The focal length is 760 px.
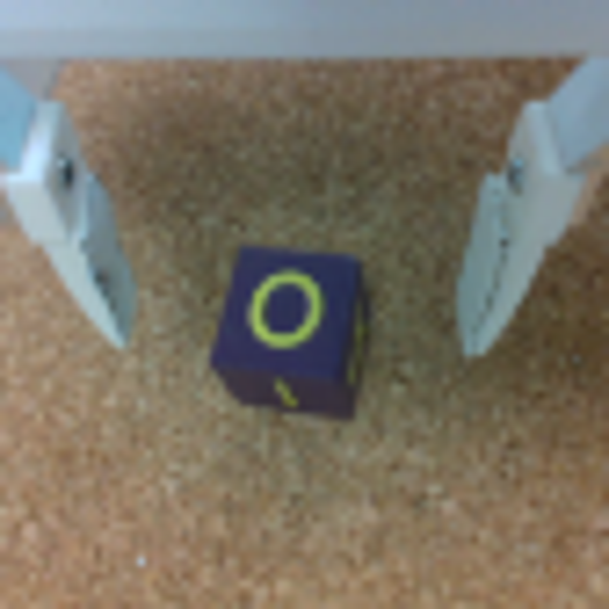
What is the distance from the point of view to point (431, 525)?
0.200m

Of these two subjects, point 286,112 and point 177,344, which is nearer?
point 177,344

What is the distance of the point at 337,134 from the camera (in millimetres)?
260

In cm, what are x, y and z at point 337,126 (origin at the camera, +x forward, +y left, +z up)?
(26.1, -0.9, 6.1)

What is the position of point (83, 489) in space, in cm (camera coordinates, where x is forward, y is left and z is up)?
(22.1, 6.6, -5.3)

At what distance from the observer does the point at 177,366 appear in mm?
233

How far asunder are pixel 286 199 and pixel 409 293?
54 millimetres

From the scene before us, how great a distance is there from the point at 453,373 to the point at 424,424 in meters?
0.017

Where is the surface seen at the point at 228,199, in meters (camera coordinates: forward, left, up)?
(0.256, 0.028, 0.036)

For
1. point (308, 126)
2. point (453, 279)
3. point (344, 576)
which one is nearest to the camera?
point (344, 576)

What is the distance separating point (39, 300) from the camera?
9.92 inches

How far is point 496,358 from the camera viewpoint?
21.6cm

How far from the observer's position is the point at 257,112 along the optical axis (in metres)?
0.270

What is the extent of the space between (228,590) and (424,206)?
12.7cm

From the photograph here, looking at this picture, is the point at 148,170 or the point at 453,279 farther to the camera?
the point at 148,170

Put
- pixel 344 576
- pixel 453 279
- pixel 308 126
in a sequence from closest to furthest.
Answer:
pixel 344 576 < pixel 453 279 < pixel 308 126

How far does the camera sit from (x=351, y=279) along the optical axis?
19.7 cm

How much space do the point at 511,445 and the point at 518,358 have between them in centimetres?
2.5

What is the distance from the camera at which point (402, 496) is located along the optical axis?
0.204 m

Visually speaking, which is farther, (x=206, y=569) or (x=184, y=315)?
(x=184, y=315)

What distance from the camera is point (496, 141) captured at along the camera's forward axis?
9.72 inches

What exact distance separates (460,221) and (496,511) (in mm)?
88

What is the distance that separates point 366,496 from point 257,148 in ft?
0.410
